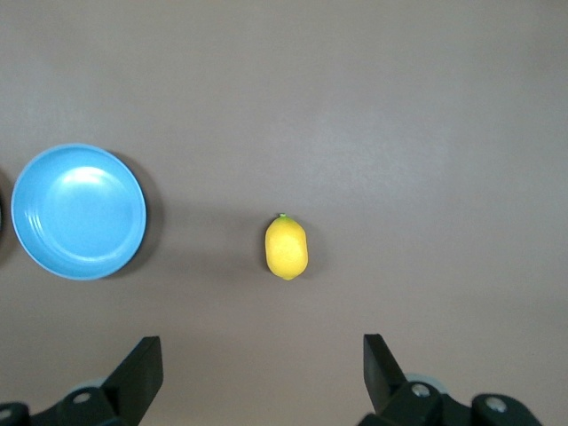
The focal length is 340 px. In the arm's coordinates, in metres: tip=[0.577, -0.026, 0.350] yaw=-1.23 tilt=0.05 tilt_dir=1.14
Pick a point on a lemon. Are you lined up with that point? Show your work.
Lemon: pixel (285, 241)
Where the gripper would land: (284, 242)
Gap right in the image ≈ 0.001 m
Gap up in the image ≈ 0.001 m
Image right, in the arm's axes = (cos(yaw), sin(yaw)) = (cos(-1.23), sin(-1.23)) = (0.334, -0.942)
Image up, in the arm's axes = (-sin(yaw), cos(yaw)) = (0.942, 0.334)
Move = gap right × image right + gap up × image up = 0.001 × (0.334, -0.942) + 0.001 × (0.942, 0.334) = (0.001, -0.001) m
Goal = tip + move = (0.577, -0.026) + (0.001, -0.001) = (0.578, -0.027) m
Length of the move = √(0.001² + (-0.001)²) = 0.001 m
Lined up (within 0.02 m)? 0.001 < 0.02, so yes
